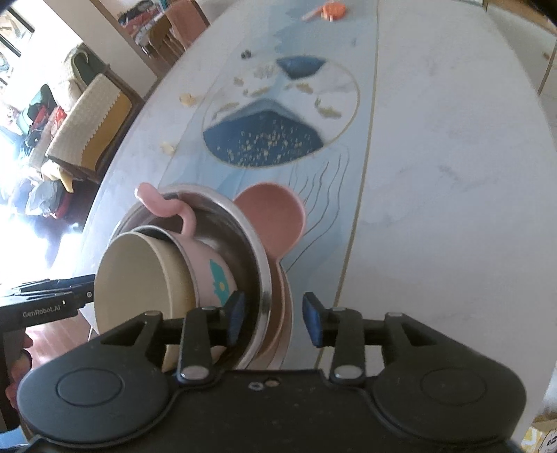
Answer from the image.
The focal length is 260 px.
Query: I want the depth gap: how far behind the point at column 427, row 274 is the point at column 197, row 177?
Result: 131 millimeters
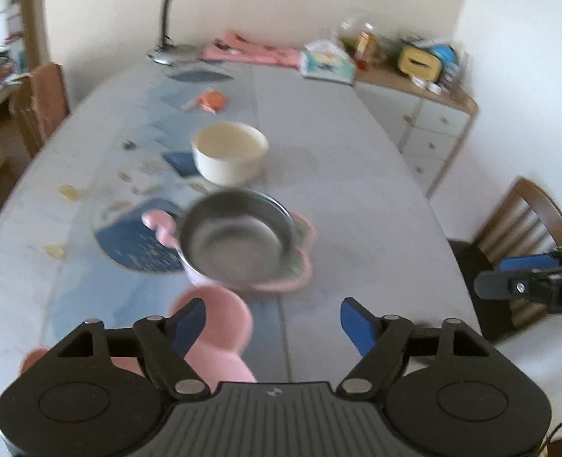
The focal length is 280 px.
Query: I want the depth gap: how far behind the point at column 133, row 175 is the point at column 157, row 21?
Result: 415 millimeters
